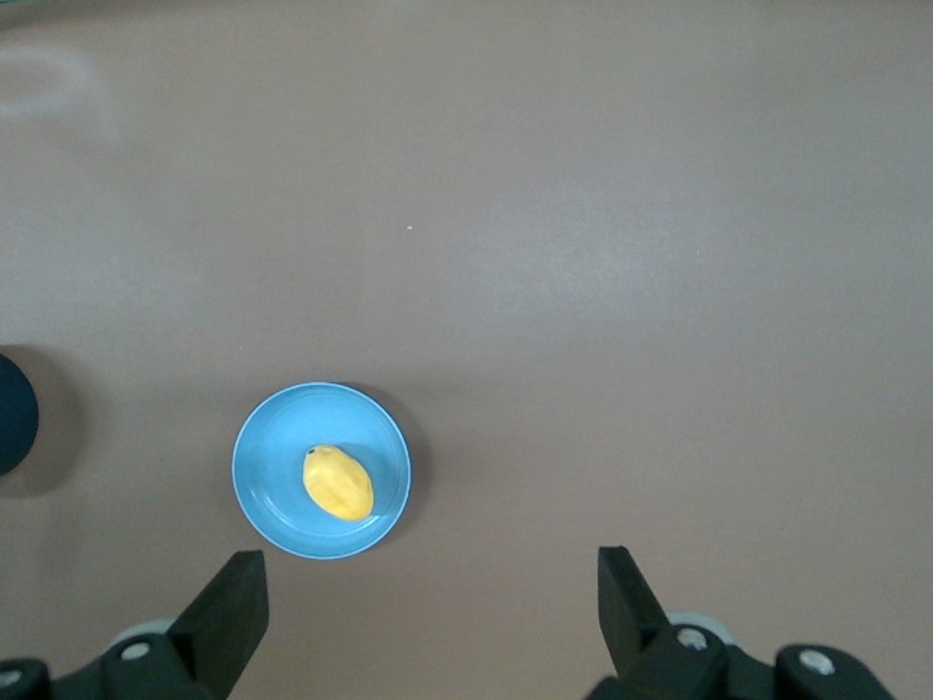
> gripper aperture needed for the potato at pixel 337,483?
That'd be about 6.1 cm.
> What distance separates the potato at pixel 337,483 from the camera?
Estimated at 58.4 cm.
